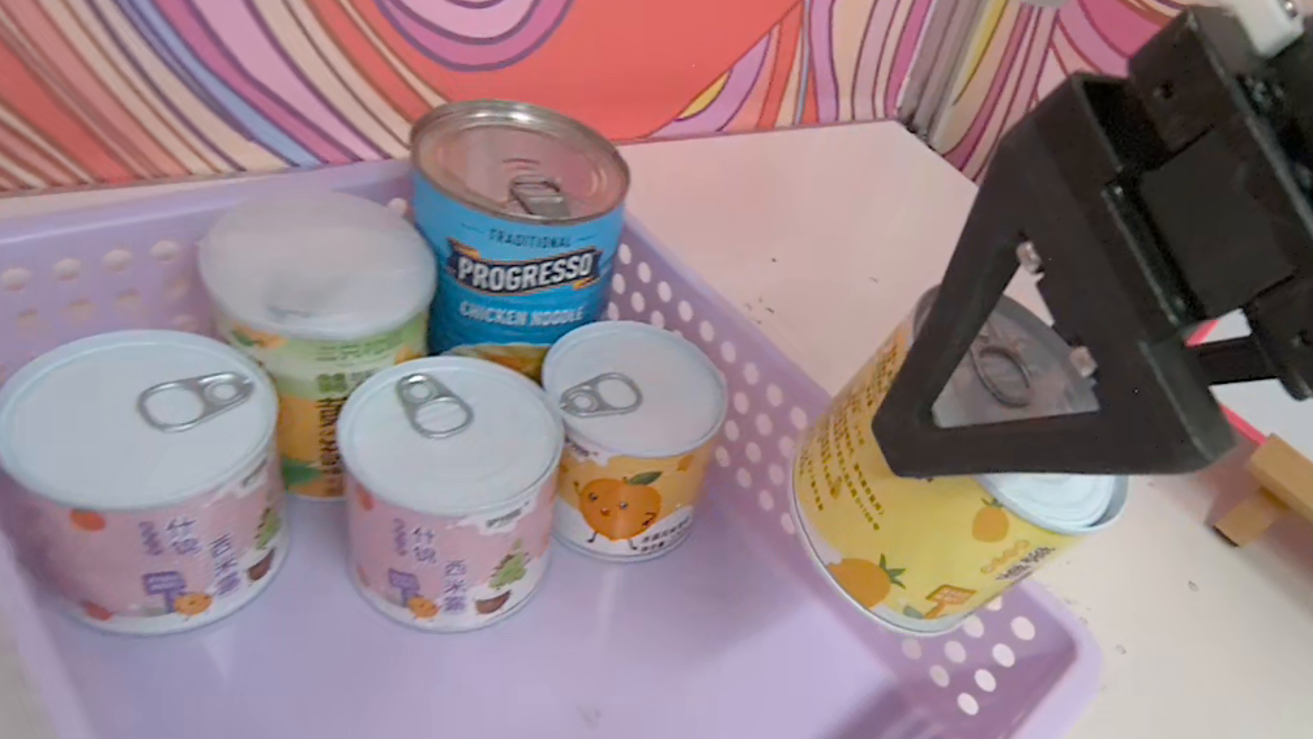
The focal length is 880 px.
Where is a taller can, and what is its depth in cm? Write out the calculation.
Location: (521, 186)
Edges: (415, 223), (614, 254)
Span in pixels = sqrt((614 - 415)^2 + (254 - 223)^2) = 201 px
True span ≈ 7.4 cm
Depth = focal length * true span / span in pixels = 880 * 7.4 / 201 = 32.4 cm
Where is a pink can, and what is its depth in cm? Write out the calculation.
Location: (129, 430)
Edges: (126, 332), (147, 633)
Span in pixels = sqrt((147 - 126)^2 + (633 - 332)^2) = 302 px
True span ≈ 9.3 cm
Depth = focal length * true span / span in pixels = 880 * 9.3 / 302 = 27.1 cm
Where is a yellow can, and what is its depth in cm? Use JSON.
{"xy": [920, 545], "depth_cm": 24.3}
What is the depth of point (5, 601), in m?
0.21
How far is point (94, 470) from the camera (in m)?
0.26
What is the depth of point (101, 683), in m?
0.28
